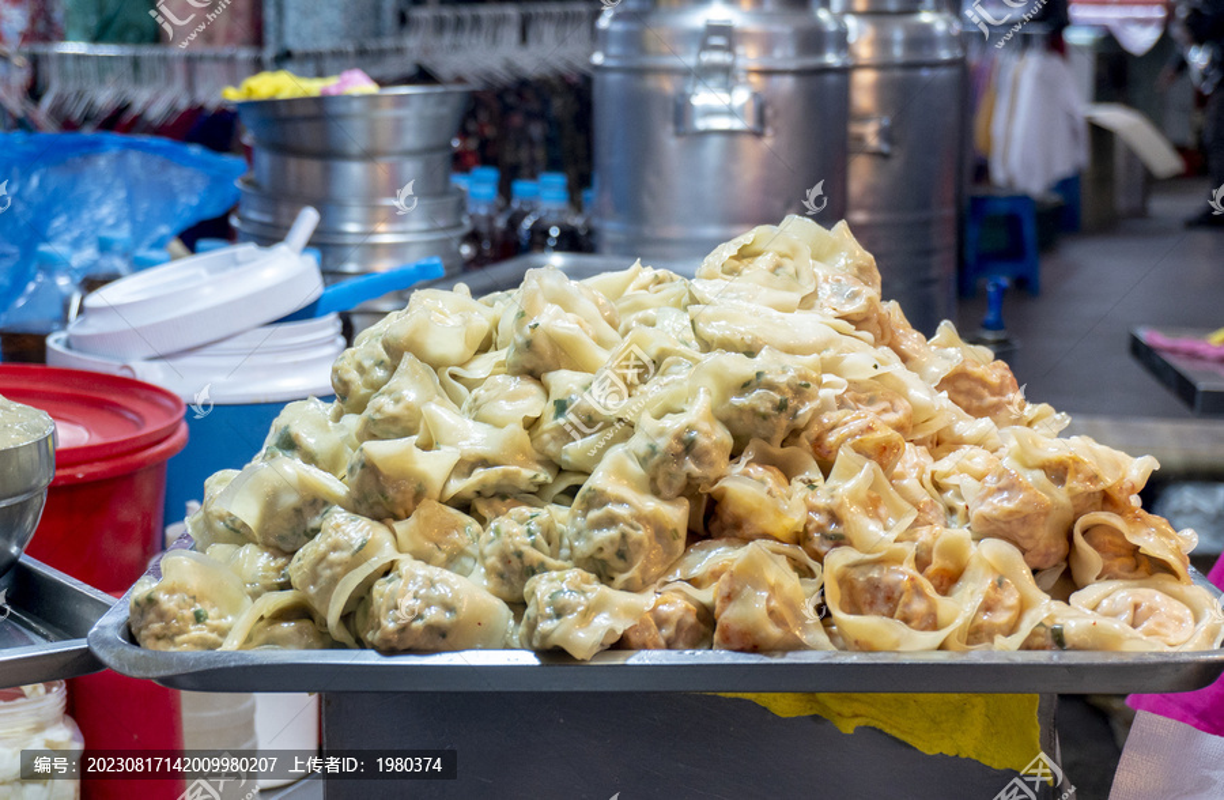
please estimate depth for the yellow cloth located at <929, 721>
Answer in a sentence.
It's about 0.97 m away.

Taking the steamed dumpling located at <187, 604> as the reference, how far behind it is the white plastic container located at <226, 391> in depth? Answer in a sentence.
It's 0.50 m farther away.

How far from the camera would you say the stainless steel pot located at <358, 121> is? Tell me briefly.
Depth: 1.80 m.

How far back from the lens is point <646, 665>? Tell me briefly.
0.91 m, roughly.

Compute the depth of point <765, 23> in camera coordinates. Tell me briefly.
Roughly 1.85 m from the viewpoint.

